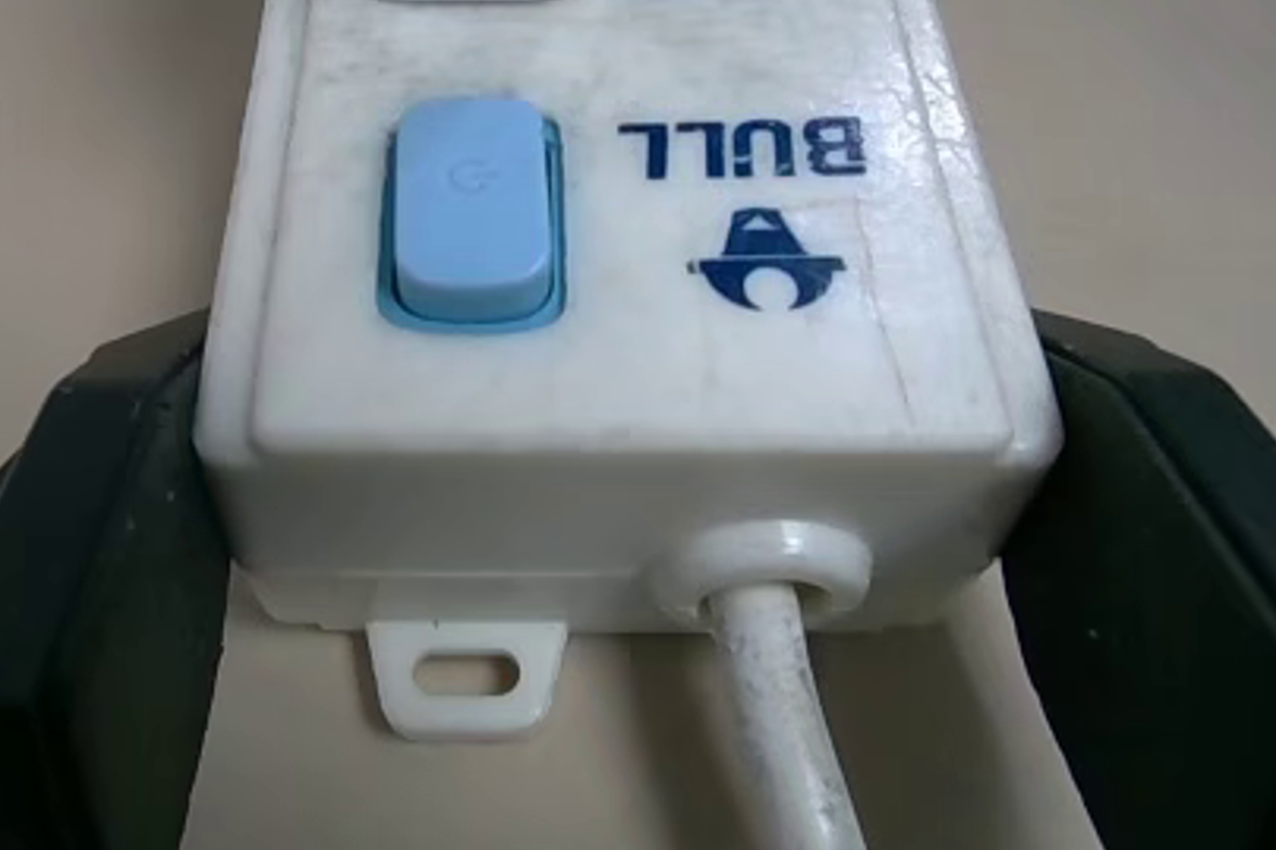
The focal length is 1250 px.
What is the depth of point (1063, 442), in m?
0.081
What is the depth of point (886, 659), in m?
0.102
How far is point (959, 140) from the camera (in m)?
0.095
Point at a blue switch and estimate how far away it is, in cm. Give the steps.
Location: (471, 215)
Endpoints: (382, 215), (562, 215)
Apparent size = 562 − 382 = 180 px
True size ≈ 1.3 cm
Depth = focal length × true size ÷ apparent size = 1250 × 1.3 ÷ 180 = 9.0 cm
